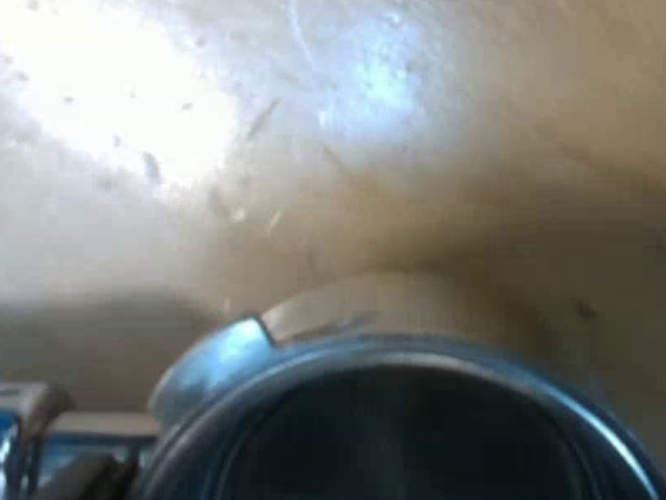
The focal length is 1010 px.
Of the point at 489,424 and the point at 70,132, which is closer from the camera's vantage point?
the point at 489,424

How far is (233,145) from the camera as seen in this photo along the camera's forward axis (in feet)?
0.480

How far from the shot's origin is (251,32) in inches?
5.54

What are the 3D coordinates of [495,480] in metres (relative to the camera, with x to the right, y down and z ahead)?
(0.021, 0.029, 0.128)

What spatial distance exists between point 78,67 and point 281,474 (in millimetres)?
64

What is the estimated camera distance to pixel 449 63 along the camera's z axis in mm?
137

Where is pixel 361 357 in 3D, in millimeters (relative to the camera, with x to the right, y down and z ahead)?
(3, 11, 100)

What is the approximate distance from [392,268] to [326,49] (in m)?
0.033

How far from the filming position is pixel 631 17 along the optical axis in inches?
5.16

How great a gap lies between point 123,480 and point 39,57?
71 millimetres

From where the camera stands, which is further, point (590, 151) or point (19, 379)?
point (19, 379)

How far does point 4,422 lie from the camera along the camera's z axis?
5.25 inches

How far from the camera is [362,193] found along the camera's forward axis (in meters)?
0.145

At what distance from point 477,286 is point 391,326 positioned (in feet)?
0.148

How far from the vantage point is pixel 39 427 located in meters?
0.135

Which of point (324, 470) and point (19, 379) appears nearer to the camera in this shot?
point (324, 470)

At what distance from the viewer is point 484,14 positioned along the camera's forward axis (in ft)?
0.441

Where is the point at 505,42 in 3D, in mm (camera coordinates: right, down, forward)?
(23, -28, 135)

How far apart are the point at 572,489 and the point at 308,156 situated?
2.29 inches

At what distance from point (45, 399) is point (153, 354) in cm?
2.3

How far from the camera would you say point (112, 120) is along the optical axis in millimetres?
148
